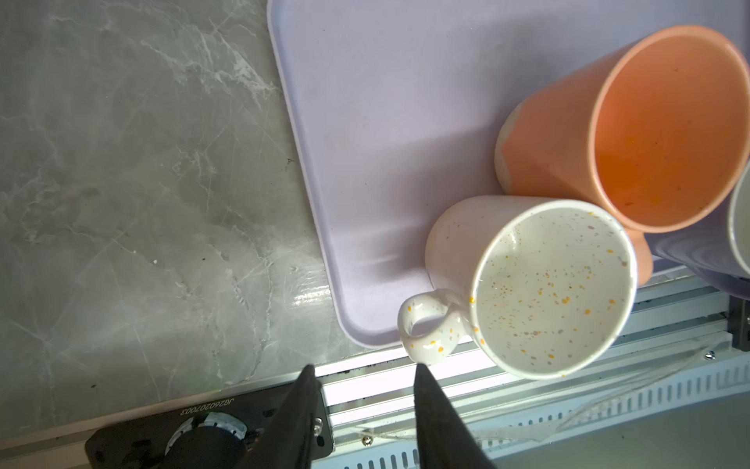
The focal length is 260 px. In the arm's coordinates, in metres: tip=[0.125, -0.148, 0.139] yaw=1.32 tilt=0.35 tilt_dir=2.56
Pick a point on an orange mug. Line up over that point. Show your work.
Orange mug: pixel (631, 137)
Going straight down, the gripper lands at: (350, 273)
Gap right in the image ≈ 0.187 m
Gap up in the image ≈ 0.095 m
Image right, in the arm's axes = (cos(yaw), sin(yaw)) = (cos(1.32), sin(1.32)) = (0.248, 0.969)
Image up, in the arm's axes = (-sin(yaw), cos(yaw)) = (-0.969, 0.248)
Move = gap right · image right + gap up · image up = 0.187 · (0.248, 0.969) + 0.095 · (-0.969, 0.248) = (-0.046, 0.205) m
Goal = tip + move = (0.125, -0.148) + (-0.046, 0.205) = (0.079, 0.057) m
Distance to move = √((-0.046)² + 0.205²) = 0.210 m
Lined up before the move (within 0.02 m)? 0.210 ≥ 0.02, so no
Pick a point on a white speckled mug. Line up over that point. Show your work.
White speckled mug: pixel (532, 267)
Going straight down, the gripper lands at: (350, 273)
Gap right in the image ≈ 0.138 m
Gap up in the image ≈ 0.008 m
Image right, in the arm's axes = (cos(yaw), sin(yaw)) = (cos(1.32), sin(1.32)) = (0.248, 0.969)
Image up, in the arm's axes = (-sin(yaw), cos(yaw)) = (-0.969, 0.248)
Move = gap right · image right + gap up · image up = 0.138 · (0.248, 0.969) + 0.008 · (-0.969, 0.248) = (0.026, 0.136) m
Goal = tip + move = (0.125, -0.148) + (0.026, 0.136) = (0.151, -0.012) m
Distance to move = √(0.026² + 0.136²) = 0.138 m
Lined up before the move (within 0.02 m)? 0.138 ≥ 0.02, so no
